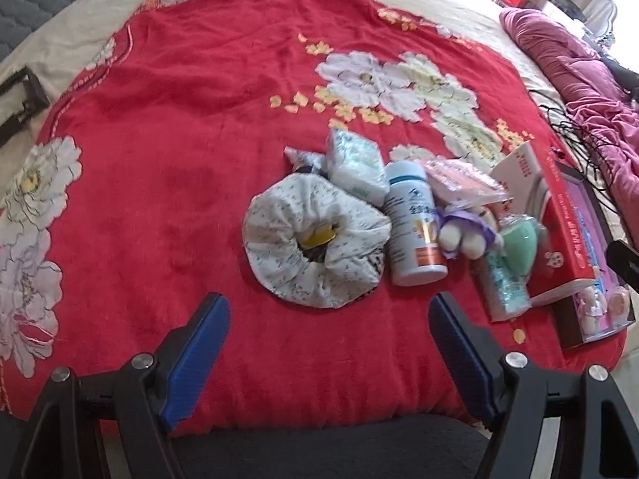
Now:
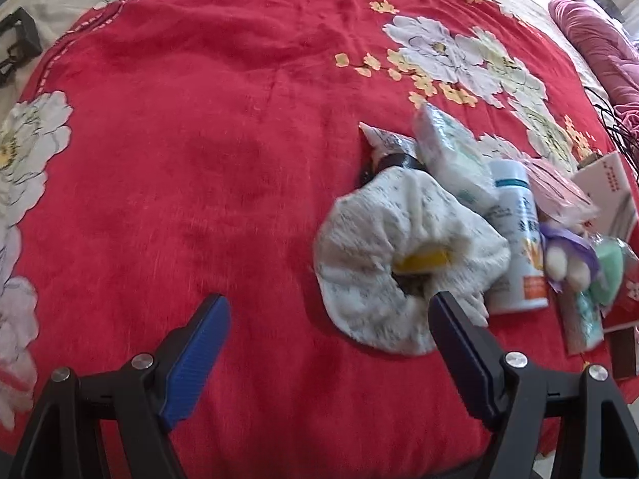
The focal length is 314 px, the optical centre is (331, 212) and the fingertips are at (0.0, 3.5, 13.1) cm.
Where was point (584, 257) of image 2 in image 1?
[478, 230]
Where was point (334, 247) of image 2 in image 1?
[252, 227]
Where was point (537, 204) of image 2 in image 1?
[436, 193]
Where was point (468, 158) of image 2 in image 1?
[361, 163]
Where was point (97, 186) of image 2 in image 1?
[103, 202]
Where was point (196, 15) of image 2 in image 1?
[165, 76]
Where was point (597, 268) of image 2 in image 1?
[493, 238]
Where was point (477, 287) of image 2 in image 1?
[357, 251]
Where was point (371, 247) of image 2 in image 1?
[275, 225]
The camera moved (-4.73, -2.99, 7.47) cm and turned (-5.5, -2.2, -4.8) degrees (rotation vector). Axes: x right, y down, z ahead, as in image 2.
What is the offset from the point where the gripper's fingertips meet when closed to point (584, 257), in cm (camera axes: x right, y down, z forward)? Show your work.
Match in image 1: (478, 230)
Lens distortion: too large to triangulate
Depth by eye ≈ 16.8 cm
Right of the camera ≈ 18.0 cm
Down from the camera ≈ 3.2 cm
Offset = (right, down, depth) − fingertips = (18.0, 3.2, 16.8) − (0.0, 3.5, 13.1) = (18.0, -0.3, 3.7) cm
If I closed now, would that point be between the fingertips? no
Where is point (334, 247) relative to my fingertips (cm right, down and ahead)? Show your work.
Match in image 1: (252, 227)
Lens distortion: small
Without the rotation = (252, 227) rotated by (5.5, 2.2, 4.8) degrees = (265, 191)
Parallax in x = 265 − 334 = -69 px
Pixels from centre = 265 − 331 = -66 px
Depth = (focal length × move right − pixels from centre × move ahead) / parallax = (314 × (-4.73) − (-66) × 7.47) / (-69) = (-1485.22 − (-493.02)) / (-69) = -992.2 / (-69) = 14.4 cm
Right of the camera = (x − centre x) × depth / focal length = (334 − 331) × 14.4 / 314 = 0.1 cm
Down from the camera = (y − centre y) × depth / focal length = (247 − 212) × 14.4 / 314 = 1.6 cm
Offset = (right, down, depth) − fingertips = (0.1, 1.6, 14.4) − (0.0, 3.5, 13.1) = (0.1, -1.9, 1.3) cm
If I closed now, would that point be between the fingertips? no
